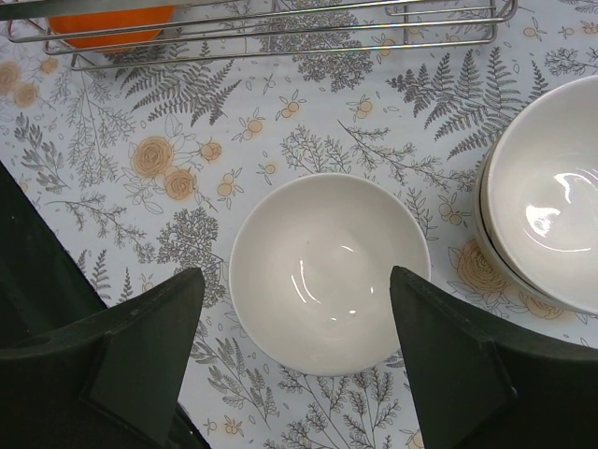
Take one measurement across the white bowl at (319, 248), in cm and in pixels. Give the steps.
Physical size ≈ 11.6 cm
Opposite edges: (285, 365), (367, 181)
Apparent size = √((367 − 285)² + (365 − 181)²) = 201 px
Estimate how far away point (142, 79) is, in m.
0.351
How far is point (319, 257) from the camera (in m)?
0.277
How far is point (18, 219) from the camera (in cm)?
34.7
